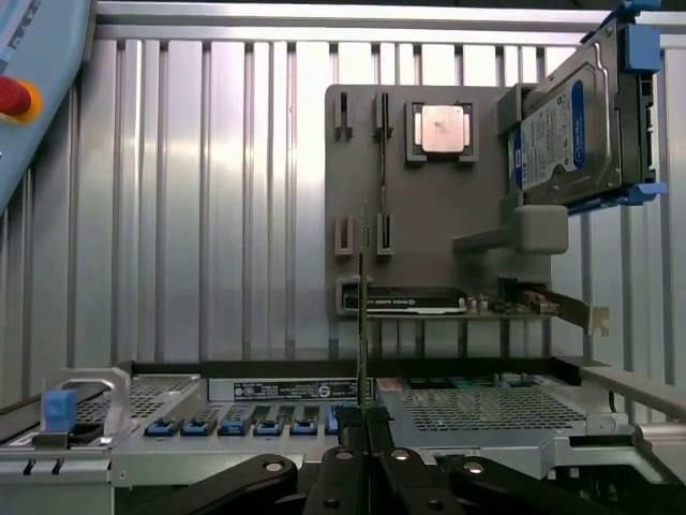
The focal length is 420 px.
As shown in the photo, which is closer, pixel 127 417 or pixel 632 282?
pixel 127 417

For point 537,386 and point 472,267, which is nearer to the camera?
point 537,386

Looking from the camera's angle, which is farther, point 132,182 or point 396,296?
point 132,182

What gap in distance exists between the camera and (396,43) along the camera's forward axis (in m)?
0.402

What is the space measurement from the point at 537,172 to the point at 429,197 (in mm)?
93

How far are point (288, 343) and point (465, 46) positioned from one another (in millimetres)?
326

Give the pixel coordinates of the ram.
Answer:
[362,311]

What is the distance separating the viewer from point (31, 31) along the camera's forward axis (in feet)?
1.163

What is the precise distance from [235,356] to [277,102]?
23.8 centimetres

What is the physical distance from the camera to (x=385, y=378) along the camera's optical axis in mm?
366

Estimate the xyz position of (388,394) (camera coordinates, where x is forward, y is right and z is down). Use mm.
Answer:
(320, 35, 100)

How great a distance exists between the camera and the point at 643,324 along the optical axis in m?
0.398

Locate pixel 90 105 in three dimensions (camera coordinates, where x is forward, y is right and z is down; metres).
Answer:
(0.386, -0.232, -0.145)

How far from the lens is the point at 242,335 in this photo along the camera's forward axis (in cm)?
38.3

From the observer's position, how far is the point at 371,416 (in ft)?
0.469

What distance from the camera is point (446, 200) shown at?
38.6 centimetres

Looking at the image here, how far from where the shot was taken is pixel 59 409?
0.220 m

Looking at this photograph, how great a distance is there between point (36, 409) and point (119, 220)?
18.5 cm
